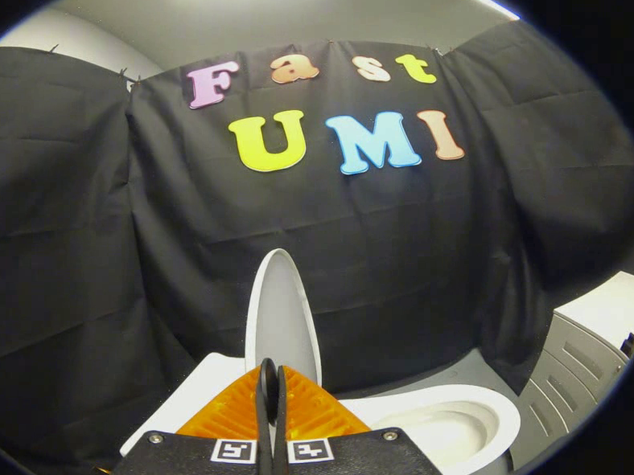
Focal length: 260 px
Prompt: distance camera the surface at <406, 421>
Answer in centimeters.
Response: 40.9 cm

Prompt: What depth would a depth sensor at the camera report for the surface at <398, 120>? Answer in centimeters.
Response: 102.7 cm

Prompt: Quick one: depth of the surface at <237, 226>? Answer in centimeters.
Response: 97.1 cm

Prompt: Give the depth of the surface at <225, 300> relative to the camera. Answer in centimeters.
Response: 98.1 cm

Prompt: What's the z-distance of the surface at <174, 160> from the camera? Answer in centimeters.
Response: 91.9 cm

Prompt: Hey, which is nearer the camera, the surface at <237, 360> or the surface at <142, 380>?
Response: The surface at <237, 360>

